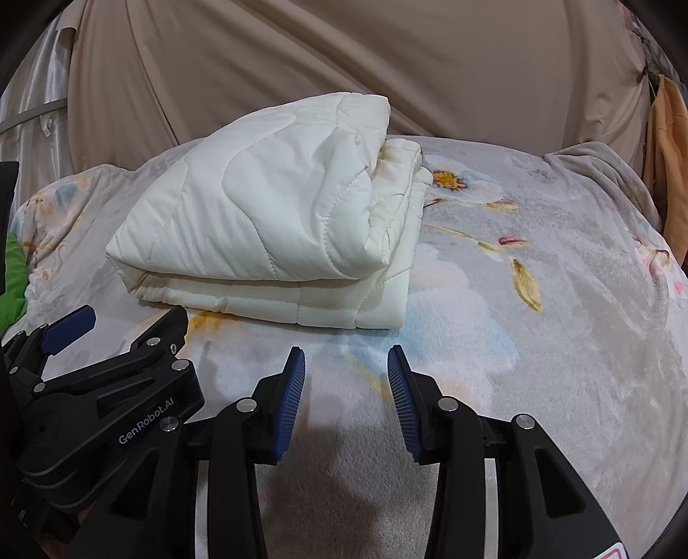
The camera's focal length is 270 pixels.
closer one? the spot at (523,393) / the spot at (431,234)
The spot at (523,393)

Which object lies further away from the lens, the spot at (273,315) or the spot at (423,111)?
The spot at (423,111)

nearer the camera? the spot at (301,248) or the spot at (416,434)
The spot at (416,434)

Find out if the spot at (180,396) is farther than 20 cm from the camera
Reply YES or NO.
NO

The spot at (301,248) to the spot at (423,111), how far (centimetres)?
50.9 cm

